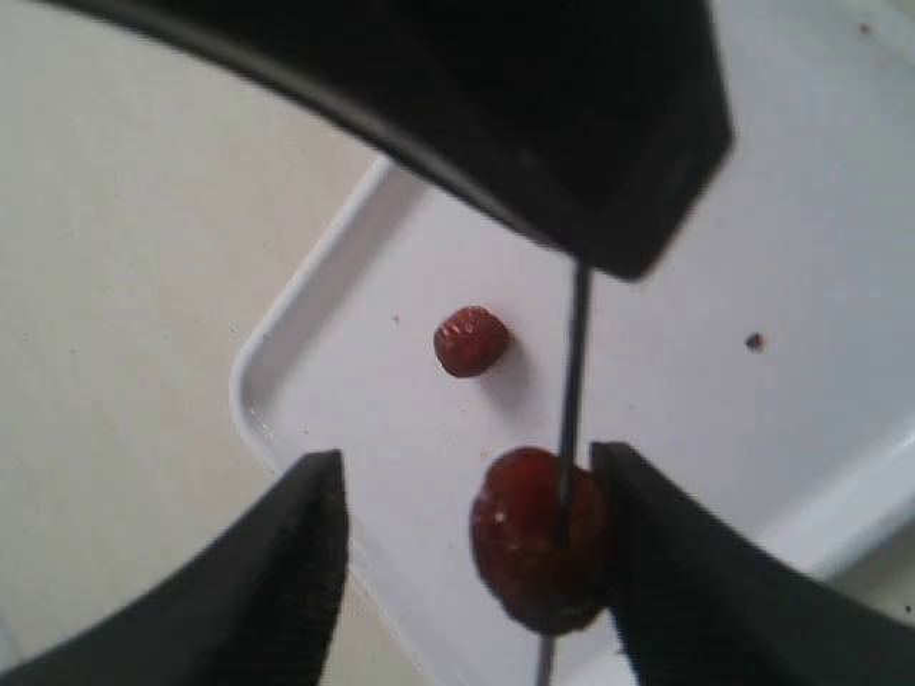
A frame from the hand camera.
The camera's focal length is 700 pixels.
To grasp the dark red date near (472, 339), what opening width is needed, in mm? 25 millimetres
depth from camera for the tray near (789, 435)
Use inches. 8.4 inches
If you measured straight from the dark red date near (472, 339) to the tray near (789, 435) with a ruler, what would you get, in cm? 10.1 centimetres
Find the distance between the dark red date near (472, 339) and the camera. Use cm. 23.5 centimetres
